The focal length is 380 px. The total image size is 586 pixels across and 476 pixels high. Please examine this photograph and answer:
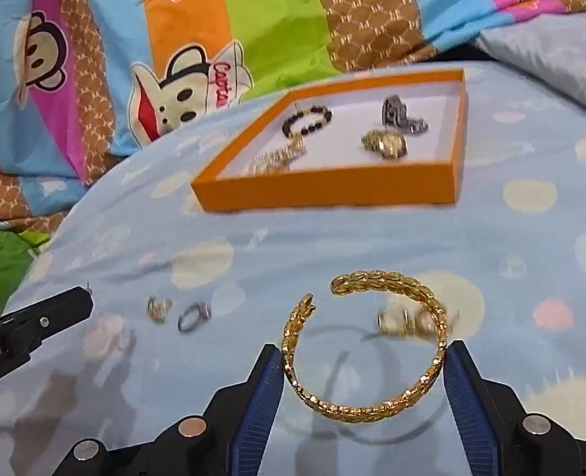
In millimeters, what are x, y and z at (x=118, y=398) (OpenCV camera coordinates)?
(-111, 93, 199)

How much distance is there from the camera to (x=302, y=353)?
17.9 centimetres

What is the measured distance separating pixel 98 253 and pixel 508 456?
38.2 centimetres

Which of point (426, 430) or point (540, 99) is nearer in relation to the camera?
point (426, 430)

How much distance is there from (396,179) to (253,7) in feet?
1.516

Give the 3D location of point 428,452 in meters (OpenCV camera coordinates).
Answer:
(0.049, 0.082, 0.120)

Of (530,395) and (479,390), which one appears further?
(530,395)

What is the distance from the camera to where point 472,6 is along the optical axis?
0.455m

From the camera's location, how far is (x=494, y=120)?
29.0cm

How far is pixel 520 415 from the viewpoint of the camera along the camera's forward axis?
0.069 m

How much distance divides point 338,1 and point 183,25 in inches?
9.87

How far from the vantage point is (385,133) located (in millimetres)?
299

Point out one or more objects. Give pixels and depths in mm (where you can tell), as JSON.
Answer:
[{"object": "silver ring", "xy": [194, 315]}, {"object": "orange tray", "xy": [324, 197], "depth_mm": 258}, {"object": "gold open bangle", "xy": [362, 344]}]

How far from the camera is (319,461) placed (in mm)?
134

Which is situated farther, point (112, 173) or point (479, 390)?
point (112, 173)

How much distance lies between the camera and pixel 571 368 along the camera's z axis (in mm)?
117

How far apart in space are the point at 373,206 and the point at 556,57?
0.287 m

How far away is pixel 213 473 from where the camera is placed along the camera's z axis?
2.57 inches
